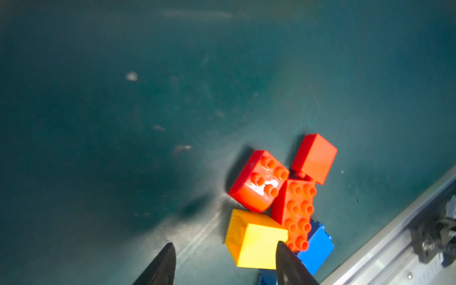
As seen in the frame, should the blue lego at <312, 257> be carried up or down to reach the red lego at <263, 175>? -> up
Which sideways move, left or right, gets the gripper away from the blue lego at <312, 257>? -> left
Considering only the image's vertical axis, to reach the small yellow brick at <255, 233>, which way does the red lego at <263, 175> need to move? -> down
In the camera image, which side of the red lego at <263, 175> is the hand on: right or left? -> left
If the gripper were moved 0.02 meters forward, would its fingertips pass beyond the red lego at <263, 175>? -> No
In terms of horizontal position, does the gripper sit left of the small yellow brick at <255, 233>? -> Yes
